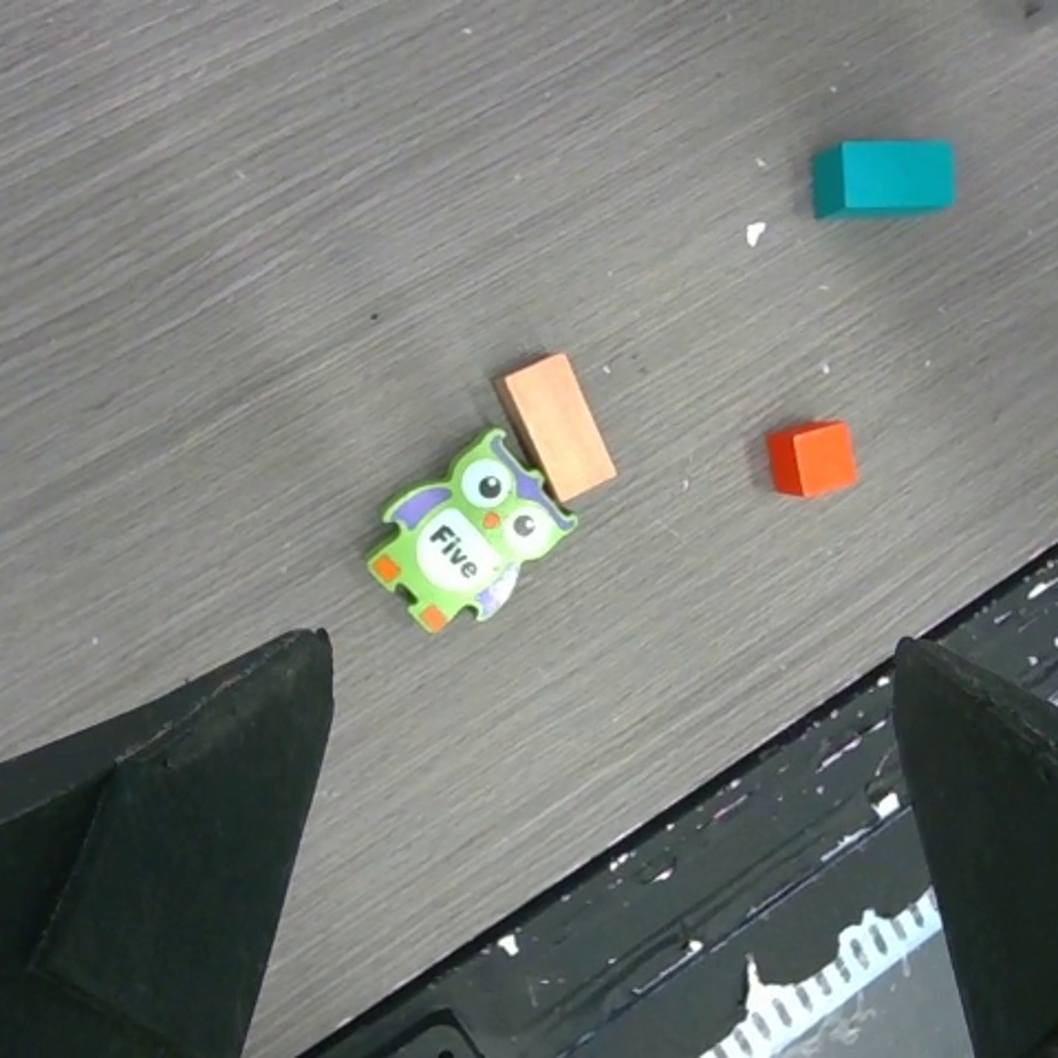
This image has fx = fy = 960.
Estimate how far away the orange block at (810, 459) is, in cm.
37.5
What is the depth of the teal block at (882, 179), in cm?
38.1
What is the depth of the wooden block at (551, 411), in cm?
34.6
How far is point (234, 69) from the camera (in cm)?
32.2
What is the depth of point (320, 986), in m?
0.37
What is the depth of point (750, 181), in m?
0.38
